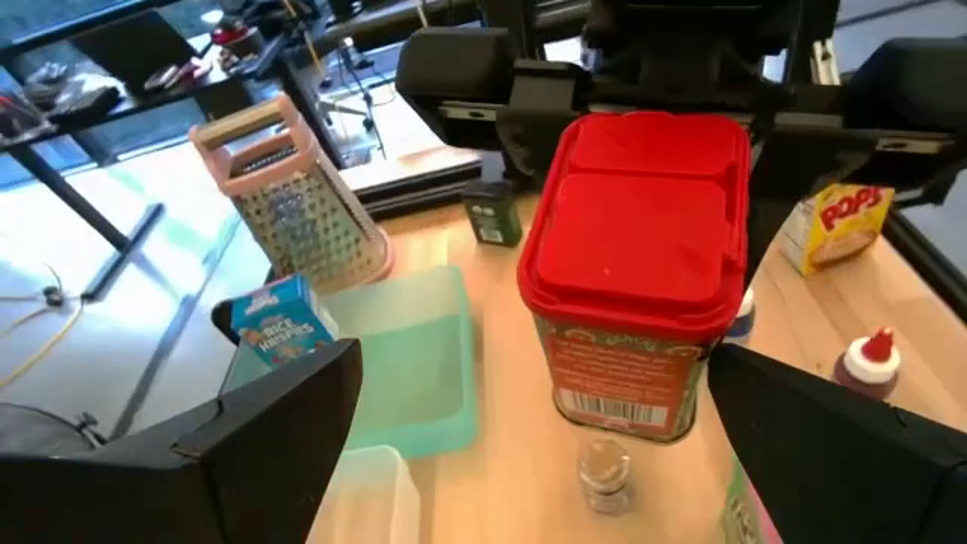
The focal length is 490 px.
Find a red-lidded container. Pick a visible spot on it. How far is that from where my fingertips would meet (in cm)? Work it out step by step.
Where the fingertips would meet: pixel (533, 362), depth ≈ 11.0 cm
Red-lidded container: pixel (632, 259), depth ≈ 10.8 cm
Forward = object depth - fingertip depth = 10.8 - 11.0 = -0.2 cm
Right of the fingertips ≈ 2.2 cm
Down from the fingertips ≈ -2.3 cm
Straight-line distance = sqrt(forward^2 + right^2 + down^2) = sqrt((-0.2)^2 + 2.2^2 + (-2.3)^2) = 3.2 cm
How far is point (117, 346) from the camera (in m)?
2.091
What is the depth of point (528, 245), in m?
0.119
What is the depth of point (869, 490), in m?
0.067
